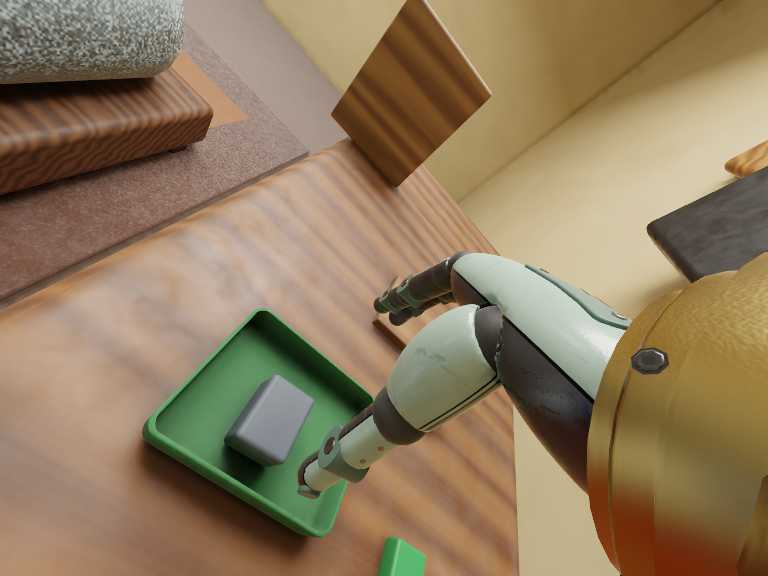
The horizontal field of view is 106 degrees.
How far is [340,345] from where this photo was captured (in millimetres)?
314

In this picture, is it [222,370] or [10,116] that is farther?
[10,116]

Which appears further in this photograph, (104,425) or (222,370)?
(222,370)

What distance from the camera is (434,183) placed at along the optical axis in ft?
2.452

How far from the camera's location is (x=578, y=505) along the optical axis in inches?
22.22

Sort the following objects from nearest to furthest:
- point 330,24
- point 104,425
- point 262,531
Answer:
point 104,425, point 262,531, point 330,24

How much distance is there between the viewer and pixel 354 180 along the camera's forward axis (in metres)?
0.490

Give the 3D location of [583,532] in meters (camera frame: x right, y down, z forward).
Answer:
(0.365, 0.447, 0.532)

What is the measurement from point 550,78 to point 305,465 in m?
2.968

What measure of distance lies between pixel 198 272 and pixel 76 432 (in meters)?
0.128

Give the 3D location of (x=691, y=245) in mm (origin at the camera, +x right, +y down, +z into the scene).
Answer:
(631, -87, 597)

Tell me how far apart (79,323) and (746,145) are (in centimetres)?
153.1

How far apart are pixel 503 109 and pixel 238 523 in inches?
116.30

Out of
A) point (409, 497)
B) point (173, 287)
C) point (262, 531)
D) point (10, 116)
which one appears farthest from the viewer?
point (10, 116)

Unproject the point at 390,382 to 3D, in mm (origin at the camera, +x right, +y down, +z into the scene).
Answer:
(2, 29, 88)

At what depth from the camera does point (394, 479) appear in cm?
28.4

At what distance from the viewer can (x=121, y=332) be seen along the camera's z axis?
7.76 inches

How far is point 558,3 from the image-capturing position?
1.972 metres

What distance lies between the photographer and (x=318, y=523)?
211 millimetres

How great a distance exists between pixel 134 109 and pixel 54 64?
0.860 ft

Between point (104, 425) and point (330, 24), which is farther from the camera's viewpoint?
point (330, 24)

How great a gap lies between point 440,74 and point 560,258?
94.3 cm

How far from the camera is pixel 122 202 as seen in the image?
1.007 metres
